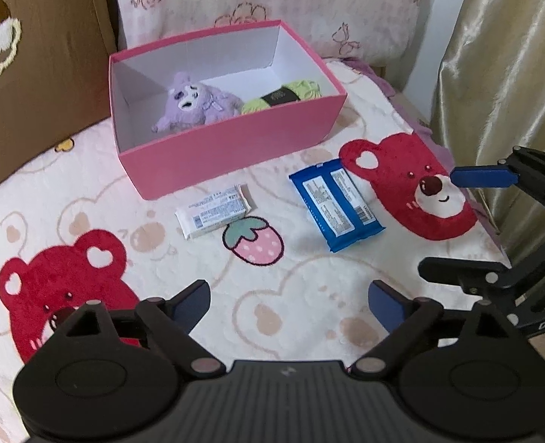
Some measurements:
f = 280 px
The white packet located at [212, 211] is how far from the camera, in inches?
~13 inches
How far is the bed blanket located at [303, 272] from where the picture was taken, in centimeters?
~34 centimeters
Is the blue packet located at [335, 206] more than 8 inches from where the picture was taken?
Yes
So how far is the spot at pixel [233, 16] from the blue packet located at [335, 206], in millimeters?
~340 millimeters
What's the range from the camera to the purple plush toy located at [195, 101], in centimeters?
~33 centimeters
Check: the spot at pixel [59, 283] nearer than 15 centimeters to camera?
No
